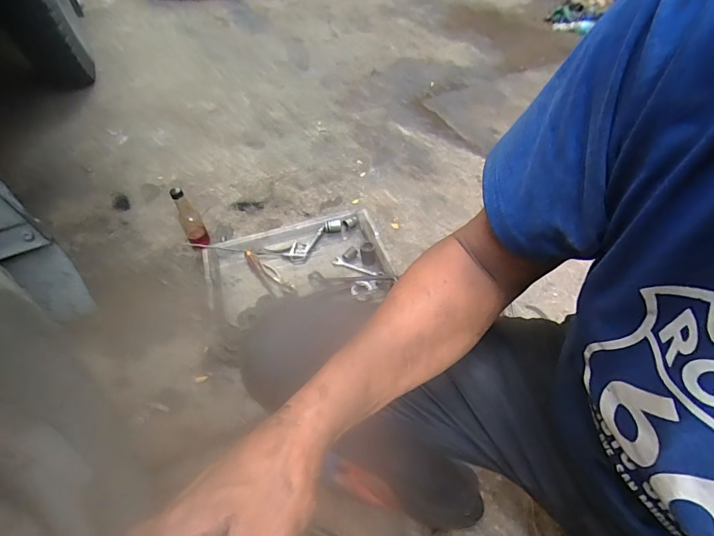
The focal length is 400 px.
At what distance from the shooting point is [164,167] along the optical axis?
134.7 cm

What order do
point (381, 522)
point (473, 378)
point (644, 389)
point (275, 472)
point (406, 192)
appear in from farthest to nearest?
point (406, 192), point (381, 522), point (473, 378), point (644, 389), point (275, 472)

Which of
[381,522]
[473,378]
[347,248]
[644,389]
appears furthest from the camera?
[347,248]

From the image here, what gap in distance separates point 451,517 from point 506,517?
0.120 metres

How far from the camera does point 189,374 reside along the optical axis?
83.7 cm

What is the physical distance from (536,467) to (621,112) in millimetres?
337

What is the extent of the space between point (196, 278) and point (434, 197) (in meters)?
0.716

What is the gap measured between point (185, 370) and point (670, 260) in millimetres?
852

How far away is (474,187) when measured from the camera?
1.248 meters

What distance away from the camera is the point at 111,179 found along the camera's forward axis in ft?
4.359

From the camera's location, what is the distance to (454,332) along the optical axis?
13.01 inches

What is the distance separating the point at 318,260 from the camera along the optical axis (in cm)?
103.9

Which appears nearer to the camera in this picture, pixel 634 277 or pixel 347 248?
pixel 634 277

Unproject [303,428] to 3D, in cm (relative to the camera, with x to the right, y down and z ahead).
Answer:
(-3.3, 9.8, 24.3)

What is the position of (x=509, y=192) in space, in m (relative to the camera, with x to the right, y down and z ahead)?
(0.114, -0.056, 0.297)

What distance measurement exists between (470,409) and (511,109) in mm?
1395

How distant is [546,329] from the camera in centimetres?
50.3

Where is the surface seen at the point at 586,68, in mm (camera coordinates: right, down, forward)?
(134, -116, 233)

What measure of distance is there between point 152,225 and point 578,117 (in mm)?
1179

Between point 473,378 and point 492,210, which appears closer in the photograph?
point 492,210

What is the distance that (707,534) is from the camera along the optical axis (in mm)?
233

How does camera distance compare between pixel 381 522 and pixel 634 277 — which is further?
pixel 381 522

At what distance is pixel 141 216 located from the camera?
120.6 centimetres
